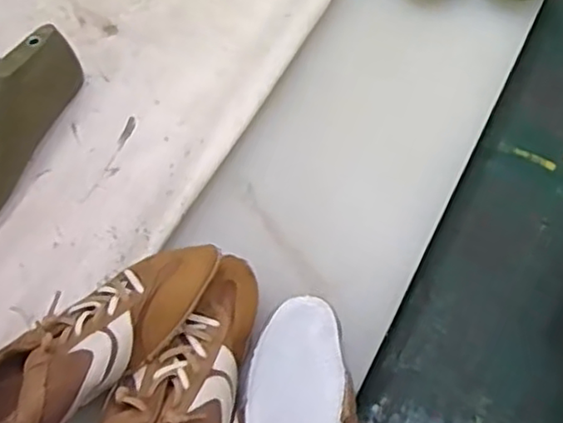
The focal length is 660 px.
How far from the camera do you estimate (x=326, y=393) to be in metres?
0.569

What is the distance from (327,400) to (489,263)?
263mm

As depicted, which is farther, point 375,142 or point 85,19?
point 85,19

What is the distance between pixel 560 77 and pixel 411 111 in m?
0.221

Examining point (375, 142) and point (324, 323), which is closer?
point (324, 323)

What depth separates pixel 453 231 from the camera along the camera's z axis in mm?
740

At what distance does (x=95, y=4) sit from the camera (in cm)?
85.6

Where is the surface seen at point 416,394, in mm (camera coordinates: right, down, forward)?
(128, 172, 657)

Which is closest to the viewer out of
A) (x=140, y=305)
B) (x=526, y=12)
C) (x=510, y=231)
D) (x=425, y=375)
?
(x=140, y=305)

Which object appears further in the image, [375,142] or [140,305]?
[375,142]

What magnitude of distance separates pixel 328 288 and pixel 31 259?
307 millimetres

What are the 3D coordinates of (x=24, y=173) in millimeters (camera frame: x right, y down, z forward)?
(-289, -44, 727)

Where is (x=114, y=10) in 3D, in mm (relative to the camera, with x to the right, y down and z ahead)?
(-226, -271, 852)

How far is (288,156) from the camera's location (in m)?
0.736

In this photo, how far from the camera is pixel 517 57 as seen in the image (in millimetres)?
814

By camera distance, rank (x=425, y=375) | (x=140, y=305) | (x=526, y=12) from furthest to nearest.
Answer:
(x=526, y=12) → (x=425, y=375) → (x=140, y=305)

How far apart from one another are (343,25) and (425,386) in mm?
429

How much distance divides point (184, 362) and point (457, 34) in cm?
51.2

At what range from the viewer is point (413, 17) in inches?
31.96

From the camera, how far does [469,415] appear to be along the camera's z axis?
650 mm

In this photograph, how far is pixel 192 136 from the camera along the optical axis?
0.739 metres

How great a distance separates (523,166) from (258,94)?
12.64 inches

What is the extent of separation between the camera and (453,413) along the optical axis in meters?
0.650
